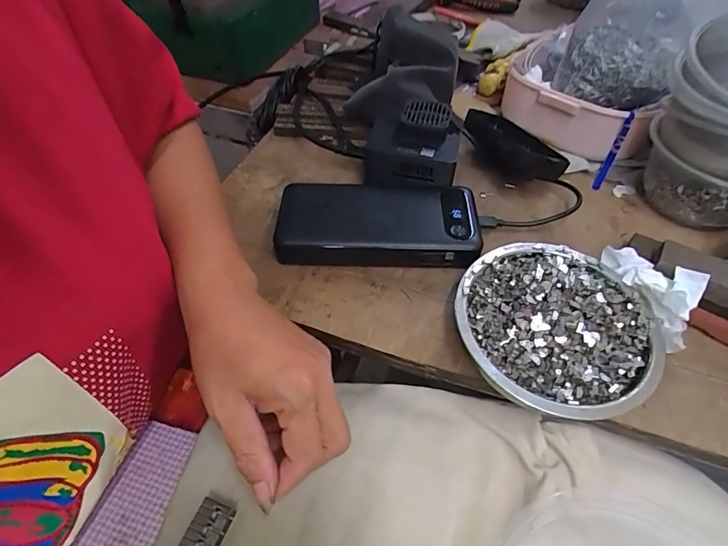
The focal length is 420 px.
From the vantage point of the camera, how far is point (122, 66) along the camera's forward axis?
22.1 centimetres

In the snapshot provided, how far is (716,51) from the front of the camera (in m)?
0.325

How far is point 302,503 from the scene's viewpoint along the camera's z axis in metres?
0.247

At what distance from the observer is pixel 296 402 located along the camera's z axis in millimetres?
212

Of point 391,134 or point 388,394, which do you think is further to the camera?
point 391,134

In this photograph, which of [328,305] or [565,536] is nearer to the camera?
[565,536]

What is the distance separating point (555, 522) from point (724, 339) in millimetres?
170

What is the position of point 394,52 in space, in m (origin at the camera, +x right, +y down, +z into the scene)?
(0.031, -0.221, 0.425)

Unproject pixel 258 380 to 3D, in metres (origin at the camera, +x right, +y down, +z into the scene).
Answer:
(-0.053, 0.054, 0.214)

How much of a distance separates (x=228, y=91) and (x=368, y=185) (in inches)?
12.71

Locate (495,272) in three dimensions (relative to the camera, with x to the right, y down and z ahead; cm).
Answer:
(9.2, 0.0, 29.4)

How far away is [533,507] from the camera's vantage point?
243 millimetres

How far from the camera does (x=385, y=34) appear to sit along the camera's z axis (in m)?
0.445

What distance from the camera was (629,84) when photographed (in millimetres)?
366

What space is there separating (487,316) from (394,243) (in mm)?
85

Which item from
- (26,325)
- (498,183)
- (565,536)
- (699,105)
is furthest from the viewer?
(498,183)

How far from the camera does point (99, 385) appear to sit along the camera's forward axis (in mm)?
204

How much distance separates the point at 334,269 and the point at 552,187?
0.210m

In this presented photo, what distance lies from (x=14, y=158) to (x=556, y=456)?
0.306 m

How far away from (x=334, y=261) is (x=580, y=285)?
173mm

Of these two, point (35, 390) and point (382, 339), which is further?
point (382, 339)

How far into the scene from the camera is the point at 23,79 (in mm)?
160

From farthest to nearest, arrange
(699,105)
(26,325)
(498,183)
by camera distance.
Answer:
(498,183) > (699,105) > (26,325)
